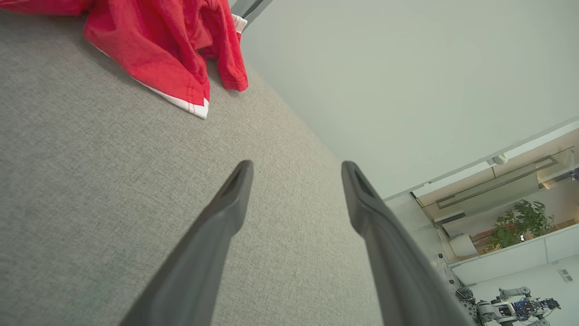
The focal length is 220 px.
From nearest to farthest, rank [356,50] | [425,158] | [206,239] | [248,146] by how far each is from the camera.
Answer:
[206,239]
[248,146]
[356,50]
[425,158]

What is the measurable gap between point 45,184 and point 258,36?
633 millimetres

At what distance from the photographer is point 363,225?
7.6cm

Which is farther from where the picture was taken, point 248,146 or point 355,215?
point 248,146

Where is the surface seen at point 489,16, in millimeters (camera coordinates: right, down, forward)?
(527, -369, 548)

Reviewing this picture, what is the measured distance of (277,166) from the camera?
27.6 cm

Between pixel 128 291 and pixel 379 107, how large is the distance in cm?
77.0

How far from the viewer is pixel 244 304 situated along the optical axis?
6.74 inches

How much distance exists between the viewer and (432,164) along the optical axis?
867 mm

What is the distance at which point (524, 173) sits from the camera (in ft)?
9.44

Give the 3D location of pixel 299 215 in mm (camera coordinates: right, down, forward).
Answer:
(12, 71, 263)

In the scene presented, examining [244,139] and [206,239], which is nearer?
[206,239]

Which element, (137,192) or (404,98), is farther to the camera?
(404,98)

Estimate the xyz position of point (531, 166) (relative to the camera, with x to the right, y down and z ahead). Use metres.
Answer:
(3.264, 0.135, 2.814)

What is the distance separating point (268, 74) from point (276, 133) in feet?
1.46

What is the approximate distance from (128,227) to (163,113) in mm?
95

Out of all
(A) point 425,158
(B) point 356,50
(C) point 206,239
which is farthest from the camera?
(A) point 425,158

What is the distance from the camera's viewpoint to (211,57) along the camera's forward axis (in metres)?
0.25

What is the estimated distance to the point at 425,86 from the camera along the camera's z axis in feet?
2.23

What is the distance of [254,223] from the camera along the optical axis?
0.21 metres

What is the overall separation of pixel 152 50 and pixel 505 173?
13.723 feet

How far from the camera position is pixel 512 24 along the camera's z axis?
551mm

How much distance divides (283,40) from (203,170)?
566 mm
